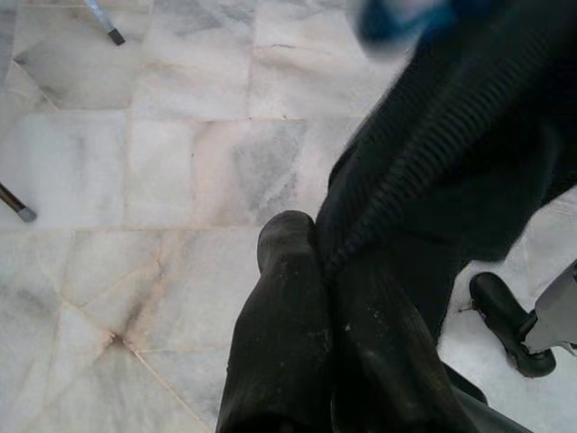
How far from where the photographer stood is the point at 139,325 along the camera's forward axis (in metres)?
0.675

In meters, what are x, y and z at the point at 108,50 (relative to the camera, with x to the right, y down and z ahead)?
(-0.427, -0.407, 0.853)

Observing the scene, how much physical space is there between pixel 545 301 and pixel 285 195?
0.461m

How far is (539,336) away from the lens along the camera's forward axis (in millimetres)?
528

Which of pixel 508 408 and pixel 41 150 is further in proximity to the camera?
pixel 41 150

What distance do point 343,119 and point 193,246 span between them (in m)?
0.415

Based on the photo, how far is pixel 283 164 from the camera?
29.68 inches

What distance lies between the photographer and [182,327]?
2.202 feet

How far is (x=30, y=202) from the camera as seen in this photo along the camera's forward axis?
0.751 meters

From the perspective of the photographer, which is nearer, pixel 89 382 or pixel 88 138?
pixel 89 382

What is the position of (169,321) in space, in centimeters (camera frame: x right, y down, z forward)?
(-22.2, 18.9, 67.5)

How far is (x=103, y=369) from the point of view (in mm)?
657

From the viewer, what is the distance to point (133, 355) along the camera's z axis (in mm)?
661

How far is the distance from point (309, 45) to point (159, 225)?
53.2 centimetres

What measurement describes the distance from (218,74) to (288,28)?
0.671 feet

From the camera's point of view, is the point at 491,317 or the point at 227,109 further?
the point at 227,109

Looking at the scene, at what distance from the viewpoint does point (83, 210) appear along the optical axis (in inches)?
29.20

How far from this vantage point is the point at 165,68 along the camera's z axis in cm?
83.5

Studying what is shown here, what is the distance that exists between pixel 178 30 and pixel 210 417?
33.19 inches

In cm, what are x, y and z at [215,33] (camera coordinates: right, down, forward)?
(-17.4, -44.6, 85.6)

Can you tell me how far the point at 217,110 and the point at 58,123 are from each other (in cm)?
36.4
